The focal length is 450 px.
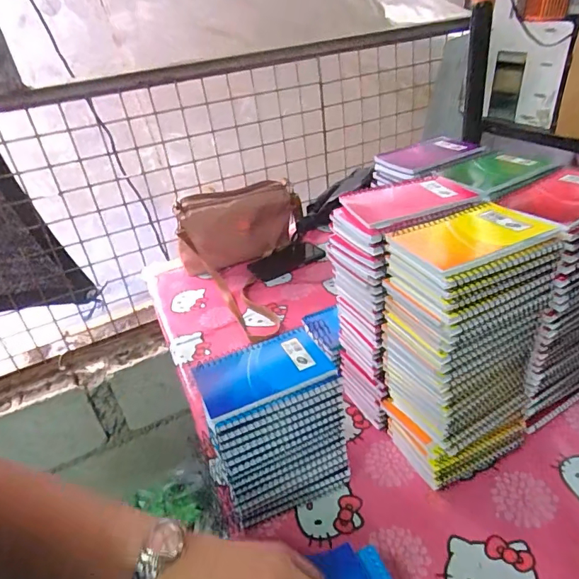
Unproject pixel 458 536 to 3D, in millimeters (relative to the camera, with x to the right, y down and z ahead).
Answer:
(174, 255, 455)

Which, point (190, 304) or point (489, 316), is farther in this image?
point (190, 304)

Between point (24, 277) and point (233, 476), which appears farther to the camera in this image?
point (24, 277)

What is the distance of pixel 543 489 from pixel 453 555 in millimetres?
135

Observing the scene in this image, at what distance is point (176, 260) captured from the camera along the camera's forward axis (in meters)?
1.054

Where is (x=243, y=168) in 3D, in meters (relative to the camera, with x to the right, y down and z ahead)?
(-0.106, -0.281, 1.039)

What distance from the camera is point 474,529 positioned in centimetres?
45.8

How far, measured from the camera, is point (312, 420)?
1.494 feet

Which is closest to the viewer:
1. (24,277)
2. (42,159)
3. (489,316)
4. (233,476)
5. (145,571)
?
(145,571)

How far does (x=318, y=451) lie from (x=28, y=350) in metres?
0.812

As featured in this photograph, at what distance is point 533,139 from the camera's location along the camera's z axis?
3.428 feet

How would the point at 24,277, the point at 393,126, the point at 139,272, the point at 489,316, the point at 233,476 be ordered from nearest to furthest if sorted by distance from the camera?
1. the point at 489,316
2. the point at 233,476
3. the point at 24,277
4. the point at 139,272
5. the point at 393,126

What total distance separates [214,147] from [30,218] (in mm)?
405

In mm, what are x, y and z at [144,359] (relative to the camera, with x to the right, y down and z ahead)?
(-352, 170, 1094)

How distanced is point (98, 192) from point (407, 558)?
85.3 cm

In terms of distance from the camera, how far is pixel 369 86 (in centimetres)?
110.5

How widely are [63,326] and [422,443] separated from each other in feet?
2.795

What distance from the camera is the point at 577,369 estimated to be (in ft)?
1.808

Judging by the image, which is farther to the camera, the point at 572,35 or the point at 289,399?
the point at 572,35

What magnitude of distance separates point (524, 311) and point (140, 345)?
923 millimetres

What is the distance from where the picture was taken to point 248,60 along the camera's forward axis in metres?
0.947

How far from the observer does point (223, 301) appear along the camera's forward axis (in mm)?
859

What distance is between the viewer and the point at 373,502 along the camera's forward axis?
0.500 meters
